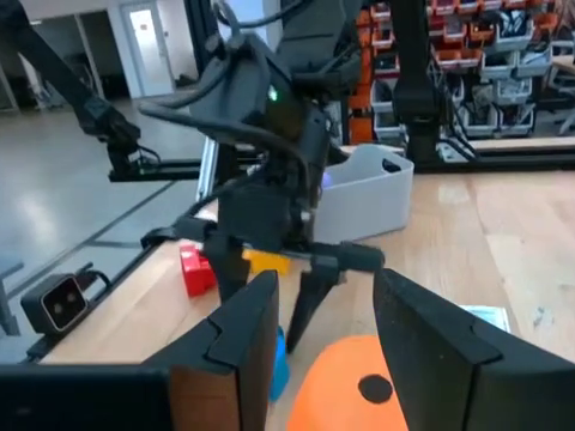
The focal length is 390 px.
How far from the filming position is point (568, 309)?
33.6 centimetres

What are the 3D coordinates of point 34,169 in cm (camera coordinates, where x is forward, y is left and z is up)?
(411.5, 272.1, 49.5)

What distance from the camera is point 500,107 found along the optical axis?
2.00m

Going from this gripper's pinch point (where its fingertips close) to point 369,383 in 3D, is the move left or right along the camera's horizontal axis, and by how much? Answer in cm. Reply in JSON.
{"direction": "right", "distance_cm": 3.2}

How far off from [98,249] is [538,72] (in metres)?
2.57

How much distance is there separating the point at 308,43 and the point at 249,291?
28.8 centimetres

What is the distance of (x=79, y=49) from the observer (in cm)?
487.3

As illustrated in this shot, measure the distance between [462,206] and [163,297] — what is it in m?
0.41

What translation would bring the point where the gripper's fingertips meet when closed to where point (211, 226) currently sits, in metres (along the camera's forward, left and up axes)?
(0.224, 0.076, 0.009)

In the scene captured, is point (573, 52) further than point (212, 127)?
Yes

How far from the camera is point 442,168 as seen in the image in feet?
2.12

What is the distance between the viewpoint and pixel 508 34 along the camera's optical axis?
1829 millimetres

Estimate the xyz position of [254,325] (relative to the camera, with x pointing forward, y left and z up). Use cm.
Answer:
(7.1, 0.6, -2.0)

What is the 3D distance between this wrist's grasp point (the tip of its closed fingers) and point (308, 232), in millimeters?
202

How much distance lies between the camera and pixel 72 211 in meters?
2.97

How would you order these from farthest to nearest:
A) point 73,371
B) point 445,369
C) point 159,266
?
point 159,266
point 445,369
point 73,371

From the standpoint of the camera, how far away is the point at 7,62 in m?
4.89

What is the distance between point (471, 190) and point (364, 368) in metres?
0.46

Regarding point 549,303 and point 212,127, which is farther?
point 549,303

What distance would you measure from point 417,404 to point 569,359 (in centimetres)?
29.1

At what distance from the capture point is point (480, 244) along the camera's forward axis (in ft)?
1.46

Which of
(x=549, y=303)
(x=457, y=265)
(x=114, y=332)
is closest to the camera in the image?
(x=549, y=303)

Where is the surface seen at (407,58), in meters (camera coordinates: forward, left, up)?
(0.561, -0.175, 0.229)

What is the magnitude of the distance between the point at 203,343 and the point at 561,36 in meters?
2.45

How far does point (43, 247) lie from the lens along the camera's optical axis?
2461 millimetres

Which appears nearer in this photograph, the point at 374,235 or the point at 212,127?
the point at 212,127

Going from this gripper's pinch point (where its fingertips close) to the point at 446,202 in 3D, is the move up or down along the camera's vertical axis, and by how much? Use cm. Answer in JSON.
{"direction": "up", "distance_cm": 3.7}
